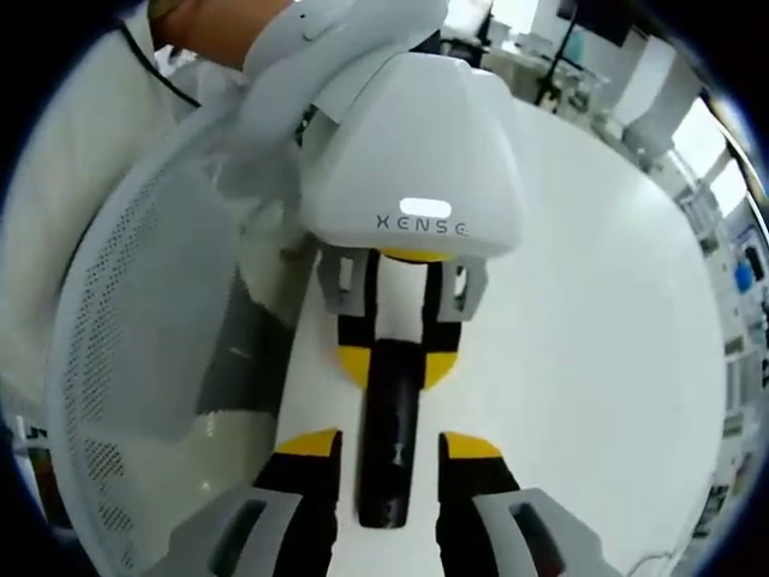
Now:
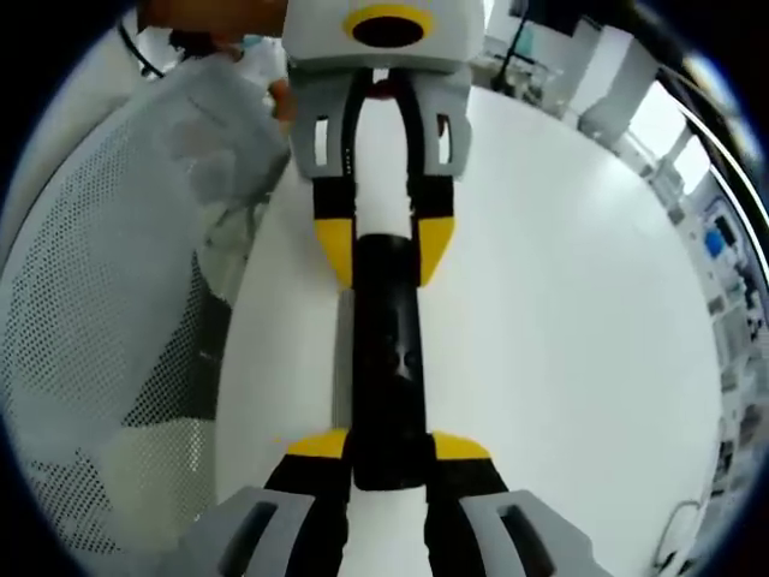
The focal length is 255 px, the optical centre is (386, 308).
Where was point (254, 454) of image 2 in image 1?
hidden
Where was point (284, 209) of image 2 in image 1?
hidden
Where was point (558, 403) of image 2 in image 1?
[543, 477]
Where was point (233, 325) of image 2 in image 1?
[285, 400]
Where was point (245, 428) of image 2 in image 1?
hidden
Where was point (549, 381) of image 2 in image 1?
[540, 460]
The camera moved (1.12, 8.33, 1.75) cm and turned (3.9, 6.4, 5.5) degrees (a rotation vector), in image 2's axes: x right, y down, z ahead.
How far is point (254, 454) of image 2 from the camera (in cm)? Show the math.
Same point in image 1: hidden, so can't triangulate
Depth ≈ 12.1 cm
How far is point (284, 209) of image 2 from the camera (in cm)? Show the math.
Same point in image 1: hidden, so can't triangulate
Depth ≈ 19.6 cm
